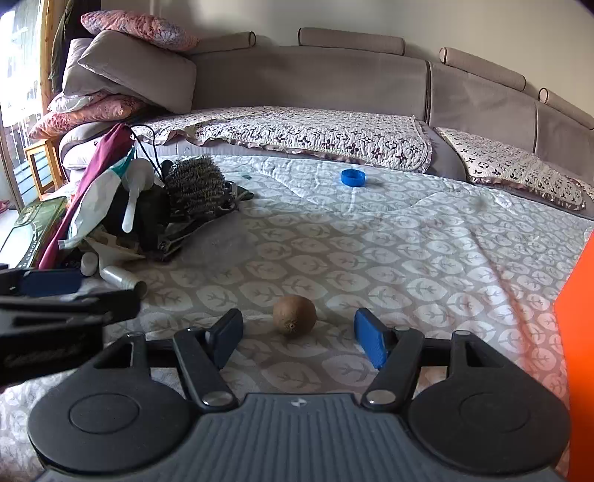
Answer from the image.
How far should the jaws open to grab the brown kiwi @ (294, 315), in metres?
Around 0.021 metres.
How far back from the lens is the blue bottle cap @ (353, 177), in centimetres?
Around 28.4 centimetres.
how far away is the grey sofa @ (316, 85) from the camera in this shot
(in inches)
Around 42.7 inches.
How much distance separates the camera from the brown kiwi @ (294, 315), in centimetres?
Around 12.4 centimetres.
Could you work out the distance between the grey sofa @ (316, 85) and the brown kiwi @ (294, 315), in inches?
Around 49.0 inches.
